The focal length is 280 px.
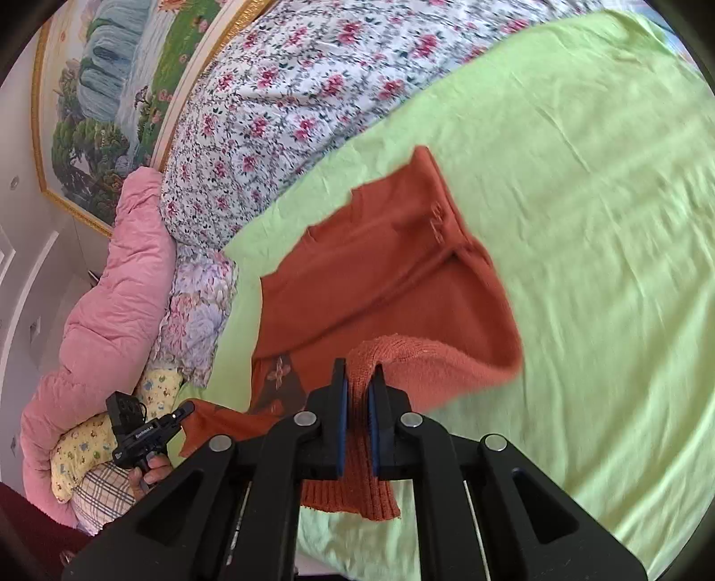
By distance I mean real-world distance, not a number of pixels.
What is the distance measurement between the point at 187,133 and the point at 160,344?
2.041ft

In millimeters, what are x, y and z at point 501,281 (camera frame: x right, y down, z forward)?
(131, -12, 222)

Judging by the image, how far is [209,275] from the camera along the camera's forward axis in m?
0.801

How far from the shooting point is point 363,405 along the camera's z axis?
10.0cm

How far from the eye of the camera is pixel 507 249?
0.230 meters

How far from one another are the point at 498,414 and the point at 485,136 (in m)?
0.340

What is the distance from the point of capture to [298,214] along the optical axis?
0.605 metres

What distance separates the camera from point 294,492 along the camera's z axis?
52mm

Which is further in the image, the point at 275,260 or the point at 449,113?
the point at 275,260

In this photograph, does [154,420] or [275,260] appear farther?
[275,260]

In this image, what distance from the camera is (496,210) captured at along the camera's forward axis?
255 mm

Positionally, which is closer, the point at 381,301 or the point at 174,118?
the point at 381,301

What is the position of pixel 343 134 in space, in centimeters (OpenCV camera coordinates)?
(-2.2, -31.0, 46.9)

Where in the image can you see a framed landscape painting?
(111,80)

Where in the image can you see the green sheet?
[582,223]

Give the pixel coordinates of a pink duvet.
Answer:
[106, 304]

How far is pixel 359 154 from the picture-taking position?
1.546ft

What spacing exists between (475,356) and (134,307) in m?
0.907

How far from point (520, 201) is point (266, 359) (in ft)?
1.576

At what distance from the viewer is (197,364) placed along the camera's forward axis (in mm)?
737

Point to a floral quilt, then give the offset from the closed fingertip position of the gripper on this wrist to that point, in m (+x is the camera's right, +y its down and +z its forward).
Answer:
(286, 111), offset (-0.133, -0.386, 0.302)
